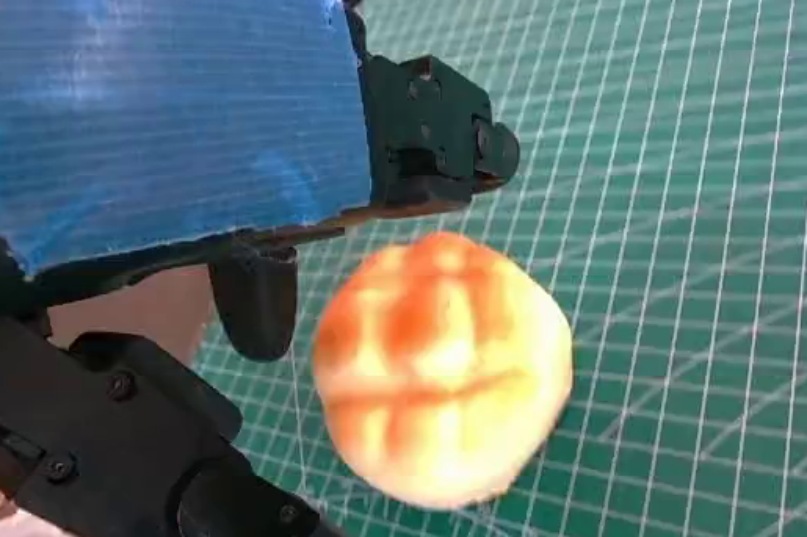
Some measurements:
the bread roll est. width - 7 centimetres
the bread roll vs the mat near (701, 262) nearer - The bread roll
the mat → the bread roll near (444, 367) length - 9 centimetres
